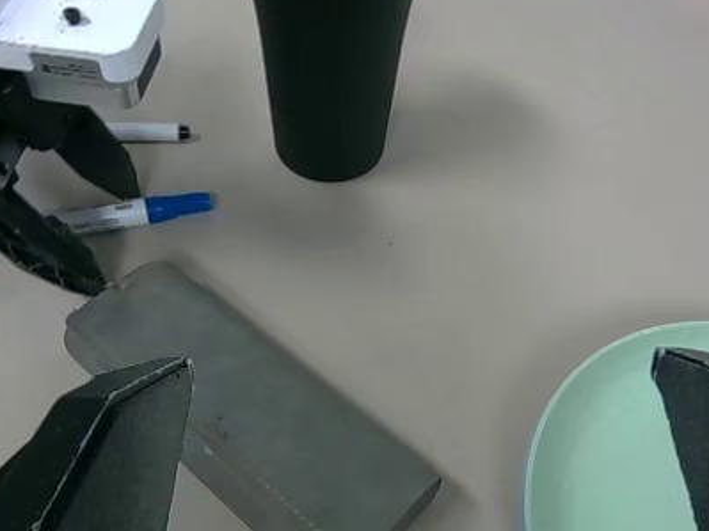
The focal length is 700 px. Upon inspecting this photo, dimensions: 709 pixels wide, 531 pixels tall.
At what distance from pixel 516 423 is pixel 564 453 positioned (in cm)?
2.2

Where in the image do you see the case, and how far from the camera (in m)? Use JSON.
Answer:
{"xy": [253, 455], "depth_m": 0.245}

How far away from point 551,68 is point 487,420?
249 mm

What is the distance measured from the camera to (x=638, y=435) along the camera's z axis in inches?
10.66

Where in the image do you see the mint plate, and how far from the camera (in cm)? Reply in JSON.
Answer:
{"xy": [635, 517], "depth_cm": 25.0}

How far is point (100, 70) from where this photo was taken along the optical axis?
240 mm

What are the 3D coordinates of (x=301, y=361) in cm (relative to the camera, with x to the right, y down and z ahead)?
(-2.2, 4.0, 28.9)

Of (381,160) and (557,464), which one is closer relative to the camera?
(557,464)

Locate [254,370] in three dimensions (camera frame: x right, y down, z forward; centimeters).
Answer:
(-3.8, 4.0, 26.4)

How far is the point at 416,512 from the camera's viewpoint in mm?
244

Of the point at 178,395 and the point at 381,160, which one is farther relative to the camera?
the point at 381,160

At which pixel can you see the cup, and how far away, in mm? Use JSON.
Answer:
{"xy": [329, 27], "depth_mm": 293}

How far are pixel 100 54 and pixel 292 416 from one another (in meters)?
0.141

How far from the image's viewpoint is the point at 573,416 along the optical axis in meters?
0.270

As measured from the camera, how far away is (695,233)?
1.155 feet

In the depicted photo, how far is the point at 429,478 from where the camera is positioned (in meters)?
0.239

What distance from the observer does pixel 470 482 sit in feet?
0.852

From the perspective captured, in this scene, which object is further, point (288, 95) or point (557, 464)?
point (288, 95)

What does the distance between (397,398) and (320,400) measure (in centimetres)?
3.9

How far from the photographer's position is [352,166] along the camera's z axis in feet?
1.172
